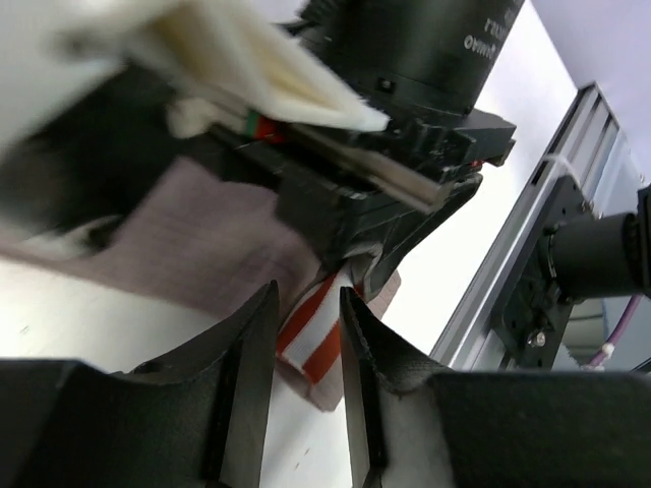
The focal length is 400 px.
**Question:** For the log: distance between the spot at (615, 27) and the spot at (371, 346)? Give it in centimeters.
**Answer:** 53.7

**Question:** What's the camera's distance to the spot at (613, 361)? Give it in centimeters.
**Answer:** 36.8

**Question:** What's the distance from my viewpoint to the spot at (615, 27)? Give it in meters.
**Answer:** 0.436

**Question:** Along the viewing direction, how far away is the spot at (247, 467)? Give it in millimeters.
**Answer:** 87

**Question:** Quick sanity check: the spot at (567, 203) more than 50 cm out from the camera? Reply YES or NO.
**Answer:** NO.

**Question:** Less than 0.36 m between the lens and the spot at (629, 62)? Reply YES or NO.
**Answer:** NO.

